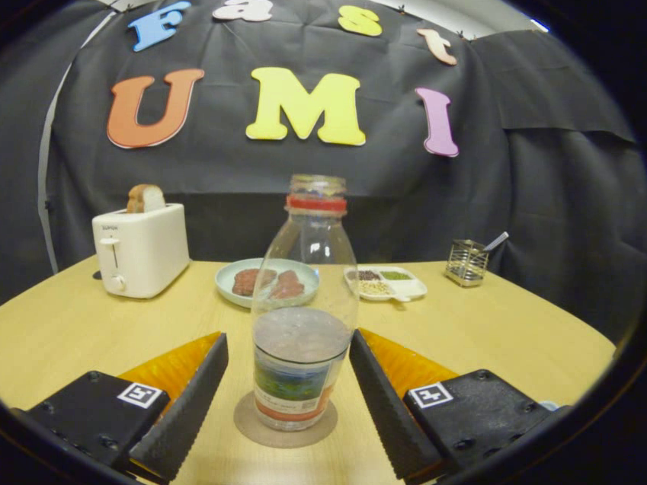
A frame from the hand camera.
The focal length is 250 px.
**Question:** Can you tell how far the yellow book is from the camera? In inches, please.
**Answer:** No yellow book in this image.

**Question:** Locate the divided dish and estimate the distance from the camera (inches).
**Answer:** (388, 284), 19.4 inches

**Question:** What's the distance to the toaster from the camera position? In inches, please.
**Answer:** 12.2

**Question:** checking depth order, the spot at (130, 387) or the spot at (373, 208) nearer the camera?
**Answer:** spot at (130, 387)

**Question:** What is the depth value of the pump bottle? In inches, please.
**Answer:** Not visible.

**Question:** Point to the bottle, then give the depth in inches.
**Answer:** (304, 316), 4.3 inches

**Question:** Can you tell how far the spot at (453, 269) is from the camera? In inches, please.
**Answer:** 22.5

